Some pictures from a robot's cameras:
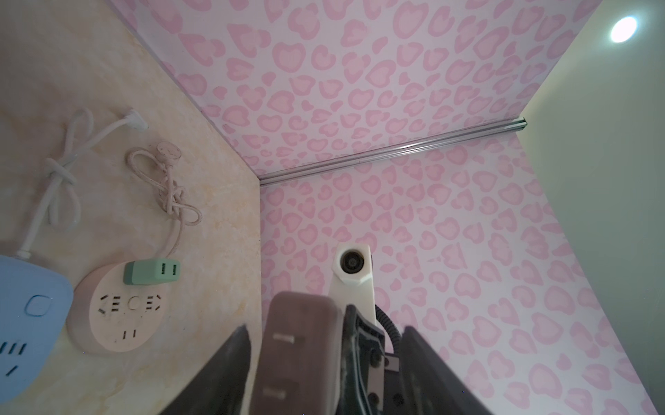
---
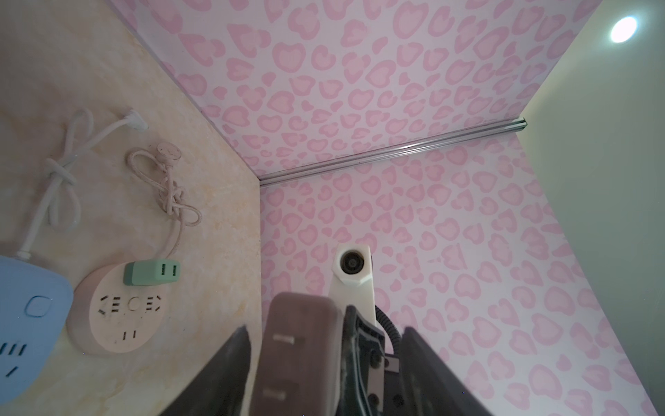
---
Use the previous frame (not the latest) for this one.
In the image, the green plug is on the left.
